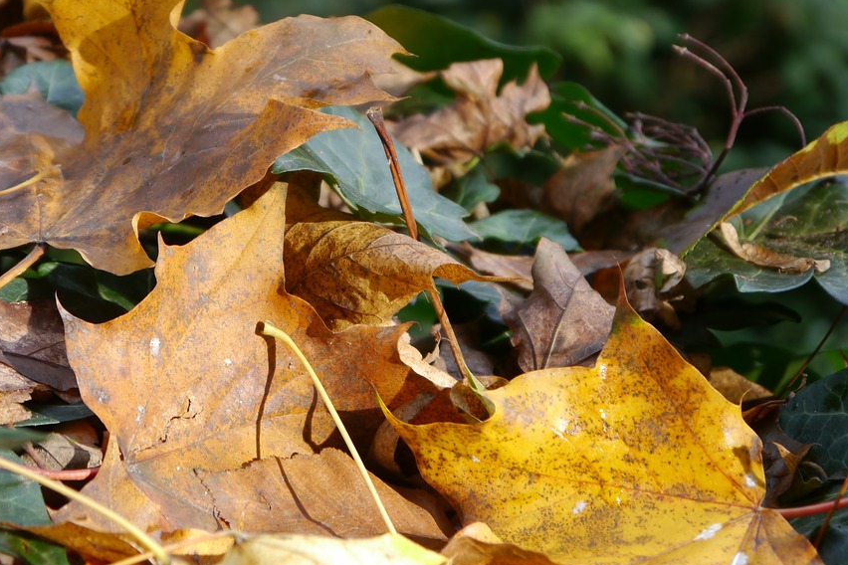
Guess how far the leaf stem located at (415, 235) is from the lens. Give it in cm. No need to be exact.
Depth: 31 centimeters.

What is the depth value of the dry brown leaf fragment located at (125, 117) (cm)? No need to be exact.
Roughly 33 centimeters.

